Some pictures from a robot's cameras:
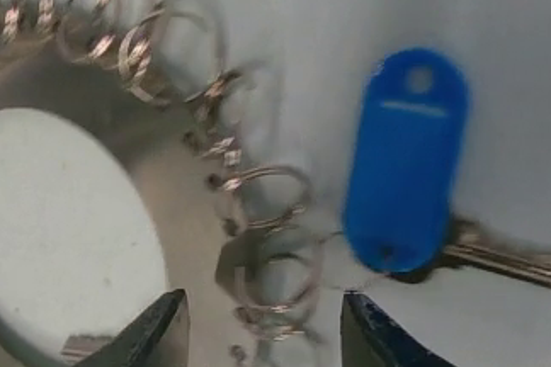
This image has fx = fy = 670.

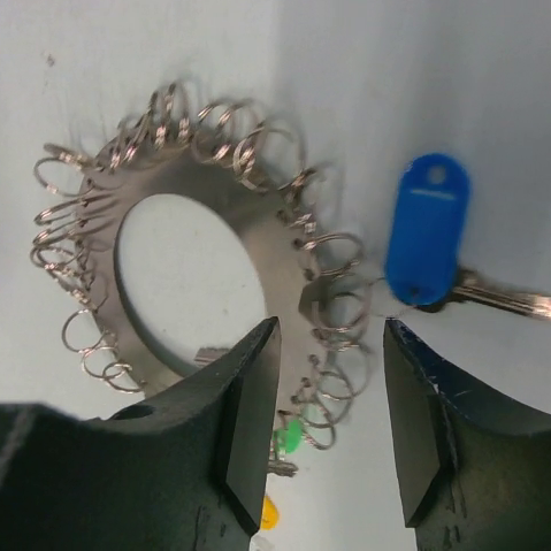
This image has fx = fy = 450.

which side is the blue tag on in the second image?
right
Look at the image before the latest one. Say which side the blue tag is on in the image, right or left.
right
